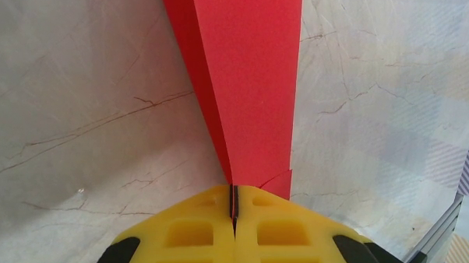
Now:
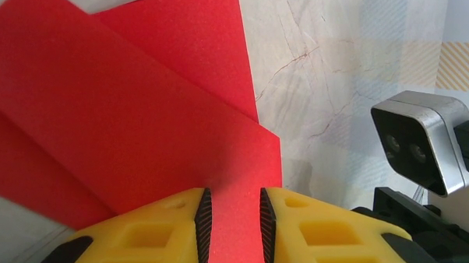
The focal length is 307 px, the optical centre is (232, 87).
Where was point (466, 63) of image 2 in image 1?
out of view
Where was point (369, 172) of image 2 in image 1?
[386, 168]
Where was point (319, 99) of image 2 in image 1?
[333, 79]
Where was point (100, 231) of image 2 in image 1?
on the gripper
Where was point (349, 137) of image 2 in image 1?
[364, 125]
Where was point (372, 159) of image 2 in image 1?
[391, 157]
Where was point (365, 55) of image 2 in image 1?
[389, 50]
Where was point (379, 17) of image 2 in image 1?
[408, 16]
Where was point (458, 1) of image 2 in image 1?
out of view
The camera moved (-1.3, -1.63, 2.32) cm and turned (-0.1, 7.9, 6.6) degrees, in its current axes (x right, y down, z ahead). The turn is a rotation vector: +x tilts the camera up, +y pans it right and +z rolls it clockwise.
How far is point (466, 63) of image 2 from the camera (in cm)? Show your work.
In image 1: out of view, so can't triangulate
Depth by eye ~ 52.6 cm
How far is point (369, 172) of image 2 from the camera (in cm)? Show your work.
In image 1: (386, 168)
Lens distortion: small
Corrected for the turn = (386, 168) rotated by (0.1, -7.9, -6.6) degrees = (344, 148)
Parallax in x = 344 - 369 = -25 px
Pixels from centre = 344 - 232 = 112 px
Depth = (focal length * move right - pixels from centre * move ahead) / parallax = (307 * (-1.3) - 112 * 2.32) / (-25) = (-399.1 - 259.84) / (-25) = -658.94 / (-25) = 26.4 cm
